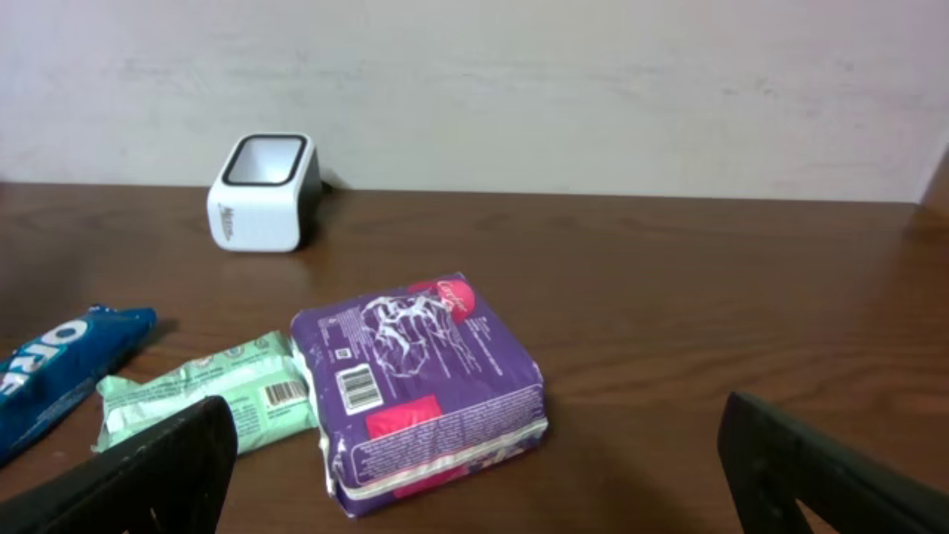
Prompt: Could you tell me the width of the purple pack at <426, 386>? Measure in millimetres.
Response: Close to 113 mm.

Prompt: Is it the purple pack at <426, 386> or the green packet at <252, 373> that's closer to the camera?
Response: It looks like the purple pack is nearer.

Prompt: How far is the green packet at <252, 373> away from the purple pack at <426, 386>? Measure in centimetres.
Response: That's roughly 11.6 cm.

